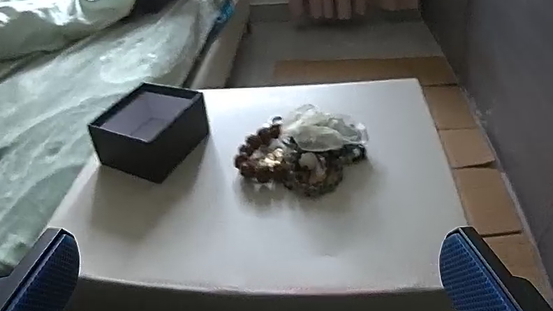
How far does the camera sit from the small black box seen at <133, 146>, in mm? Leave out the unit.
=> 473
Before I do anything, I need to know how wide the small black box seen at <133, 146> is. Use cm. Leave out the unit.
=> 14.9
